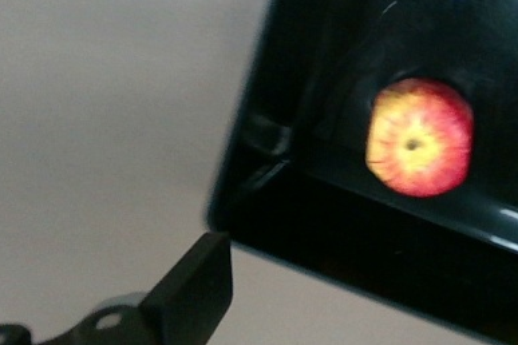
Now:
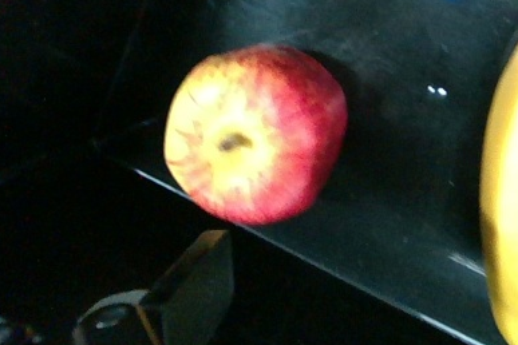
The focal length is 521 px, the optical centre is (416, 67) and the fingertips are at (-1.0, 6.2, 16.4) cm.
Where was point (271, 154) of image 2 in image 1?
[441, 148]
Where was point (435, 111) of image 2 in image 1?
out of view
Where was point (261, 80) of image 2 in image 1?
[429, 103]
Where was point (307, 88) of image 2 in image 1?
[456, 105]
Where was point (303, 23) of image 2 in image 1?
[427, 58]
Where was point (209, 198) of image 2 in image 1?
[401, 182]
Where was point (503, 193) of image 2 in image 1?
out of view
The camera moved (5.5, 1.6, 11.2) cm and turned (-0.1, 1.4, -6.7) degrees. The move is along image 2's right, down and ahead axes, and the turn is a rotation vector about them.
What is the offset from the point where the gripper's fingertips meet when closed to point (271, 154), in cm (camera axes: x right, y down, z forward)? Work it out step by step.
In image 1: (441, 148)
Lens distortion: small
Corrected for the turn = (441, 148) rotated by (0.1, -1.4, 6.7) degrees = (419, 149)
Shift in x = 419 - 271 = 148 px
Pixels from centre = 419 - 416 = 3 px
Depth = (focal length · move right - pixels from centre · move ahead) / shift = (521 · 5.5 - 3 · 11.2) / 148 = (2865.5 - 33.6) / 148 = 2831.9 / 148 = 19.1 cm
Right of the camera = (x - centre x) · depth / focal length = (271 - 416) · 19.1 / 521 = -5.3 cm
Down from the camera = (y - centre y) · depth / focal length = (154 - 67) · 19.1 / 521 = 3.2 cm
From the fingertips = (right, down, depth) - fingertips = (-5.3, 3.2, 19.1) - (-1.0, 6.2, 16.4) = (-4.3, -3.0, 2.7) cm
Between the fingers? no
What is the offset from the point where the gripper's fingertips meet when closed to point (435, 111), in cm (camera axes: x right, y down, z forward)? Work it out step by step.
In image 1: out of view, so can't triangulate
Depth by eye ≈ 25.0 cm
Right of the camera = (x - centre x) · depth / focal length = (435 - 416) · 25.0 / 521 = 0.9 cm
Down from the camera = (y - centre y) · depth / focal length = (111 - 67) · 25.0 / 521 = 2.1 cm
From the fingertips = (right, down, depth) - fingertips = (0.9, 2.1, 25.0) - (-1.0, 6.2, 16.4) = (1.9, -4.1, 8.6) cm
Between the fingers? no
